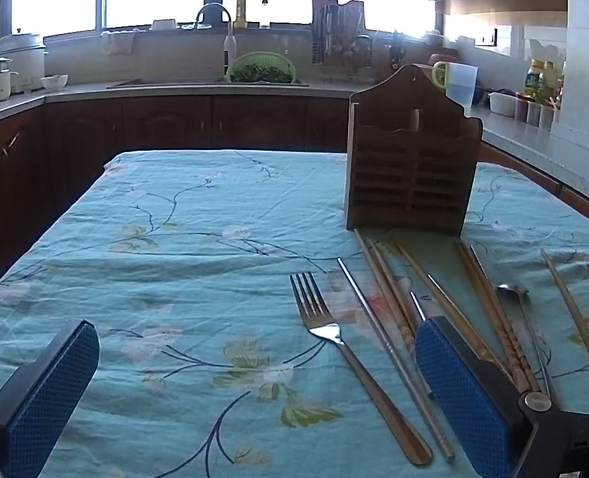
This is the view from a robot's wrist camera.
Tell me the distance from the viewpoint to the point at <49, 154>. about 1410 mm
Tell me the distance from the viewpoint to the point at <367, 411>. about 233 mm
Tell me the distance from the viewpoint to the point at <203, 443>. about 202 mm
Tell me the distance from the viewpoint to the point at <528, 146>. about 775 mm
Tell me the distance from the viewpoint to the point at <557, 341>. about 278 mm
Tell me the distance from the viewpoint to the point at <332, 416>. about 228 mm
